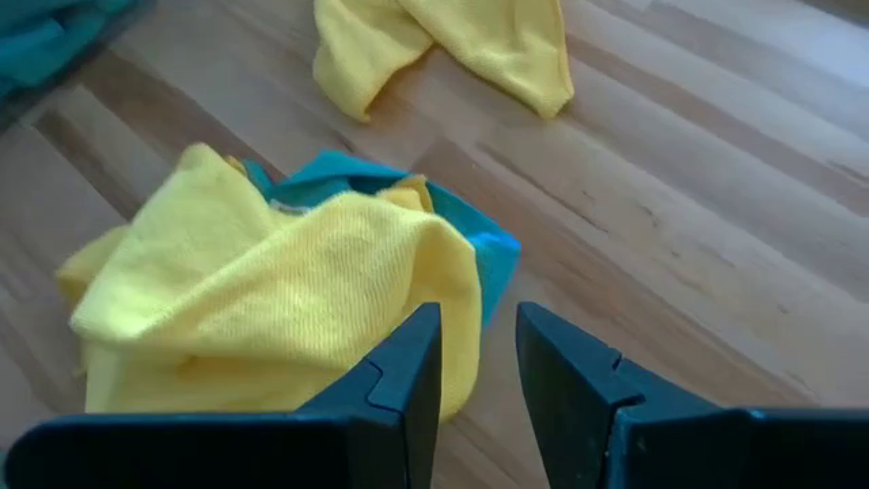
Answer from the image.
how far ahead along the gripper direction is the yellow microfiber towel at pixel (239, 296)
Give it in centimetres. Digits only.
6.8

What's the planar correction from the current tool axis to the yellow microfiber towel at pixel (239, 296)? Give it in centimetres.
left: 9.6, then down: 2.9

